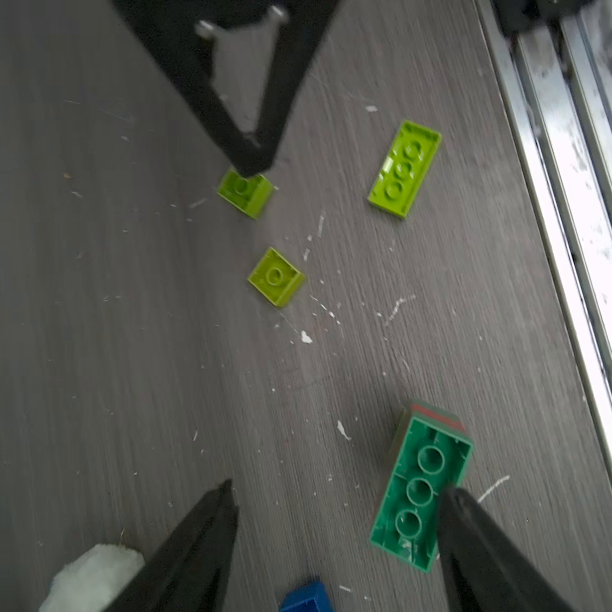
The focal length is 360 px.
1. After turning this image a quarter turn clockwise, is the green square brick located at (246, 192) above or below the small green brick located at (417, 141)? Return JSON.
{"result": "above"}
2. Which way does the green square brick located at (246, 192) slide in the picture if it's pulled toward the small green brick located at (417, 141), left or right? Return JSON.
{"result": "right"}
